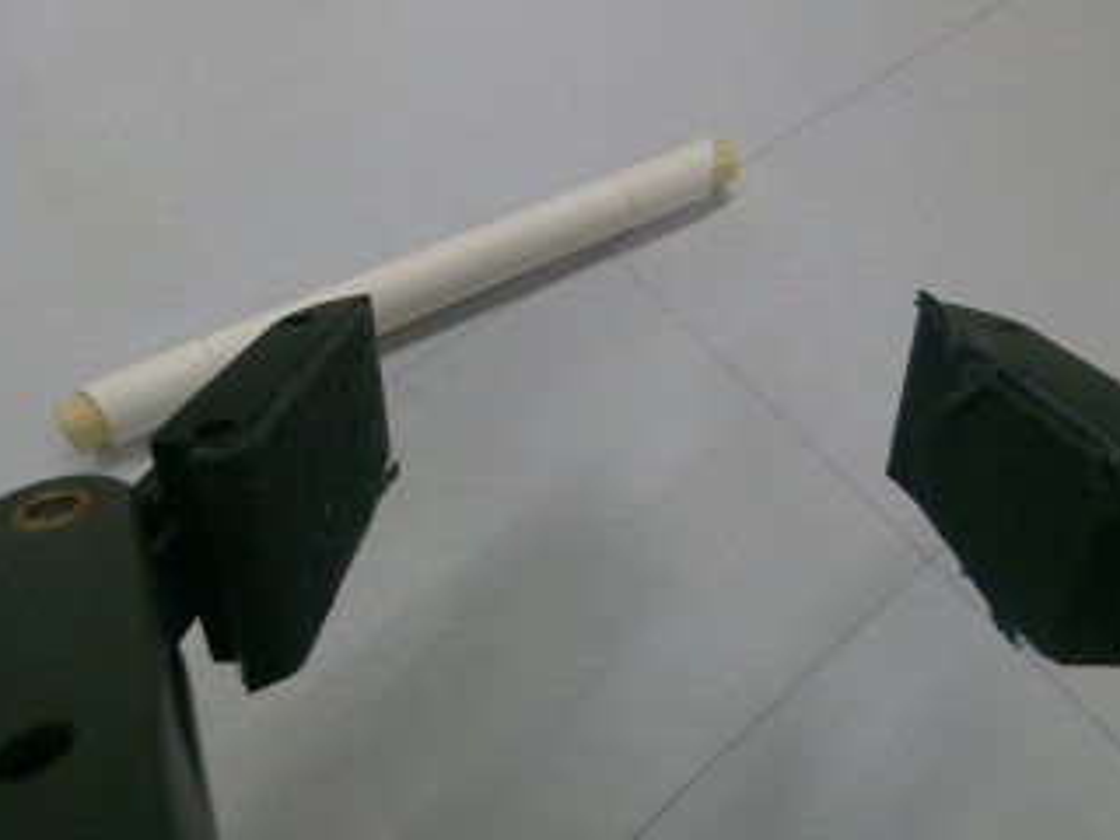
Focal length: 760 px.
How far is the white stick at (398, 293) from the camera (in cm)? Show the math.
Physical span ≈ 1.3 cm
Endpoints: (386, 263), (409, 322)
Apparent span = √((409 - 386)² + (322 - 263)²) = 63 px
Distance from the camera = focal length × physical span / apparent span = 760 × 1.3 / 63 = 15.7 cm
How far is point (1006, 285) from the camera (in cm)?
16.6
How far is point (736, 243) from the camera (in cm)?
17.2
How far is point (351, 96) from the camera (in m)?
0.194
